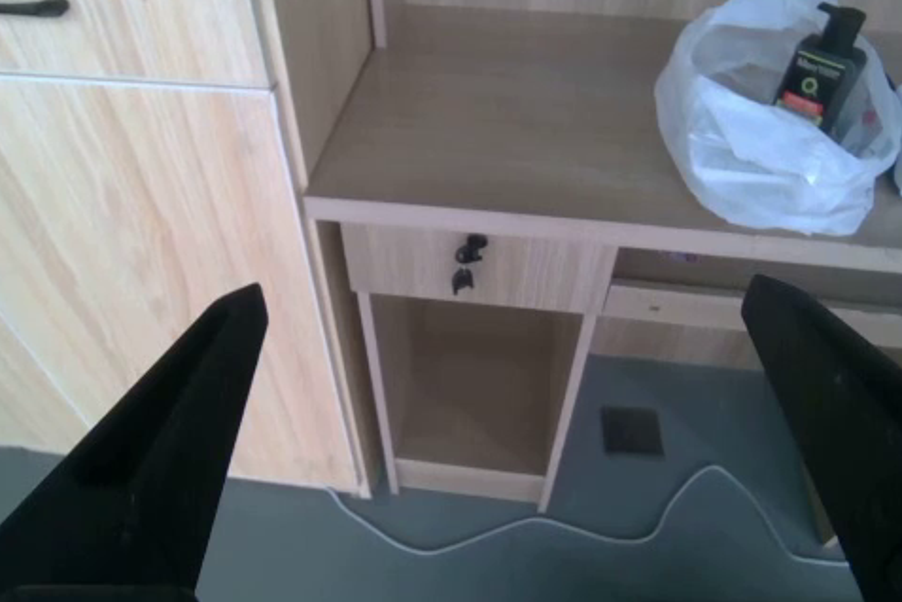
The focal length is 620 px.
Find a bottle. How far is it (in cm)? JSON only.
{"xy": [829, 61], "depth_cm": 63.0}
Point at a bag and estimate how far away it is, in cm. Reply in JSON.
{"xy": [774, 177], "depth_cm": 54.8}
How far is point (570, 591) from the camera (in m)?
1.03
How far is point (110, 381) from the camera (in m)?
0.89
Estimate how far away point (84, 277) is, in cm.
73.8
